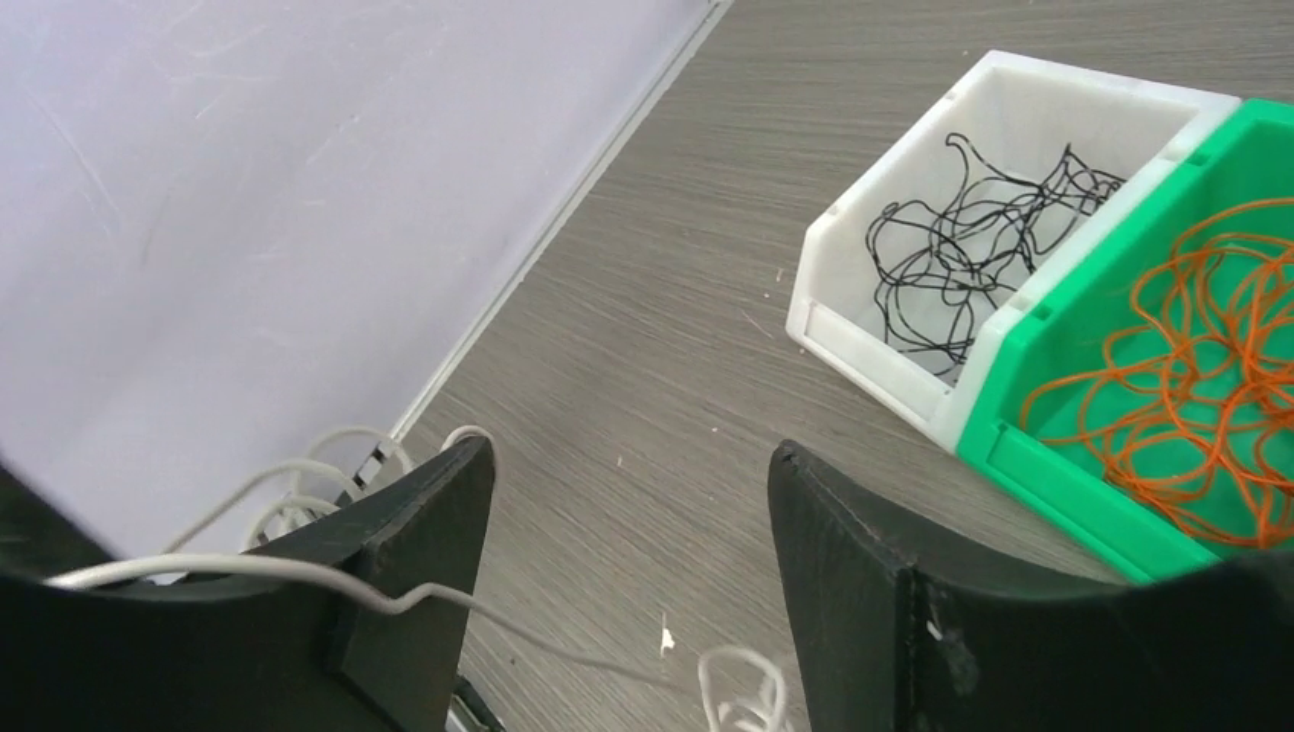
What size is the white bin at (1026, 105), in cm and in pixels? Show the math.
Real span ~ 18.5 cm
Edges: (850, 377), (1101, 72)
Apparent span = sqrt((1101 - 850)**2 + (377 - 72)**2) = 395 px
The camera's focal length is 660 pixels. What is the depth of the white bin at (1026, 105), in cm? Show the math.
Distance from the camera = focal length * real span / apparent span = 660 * 18.5 / 395 = 30.9 cm
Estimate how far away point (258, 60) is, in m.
0.496
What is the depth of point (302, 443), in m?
0.615
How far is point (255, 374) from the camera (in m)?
0.567
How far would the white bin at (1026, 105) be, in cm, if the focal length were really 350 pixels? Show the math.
Distance from the camera = focal length * real span / apparent span = 350 * 18.5 / 395 = 16.4 cm
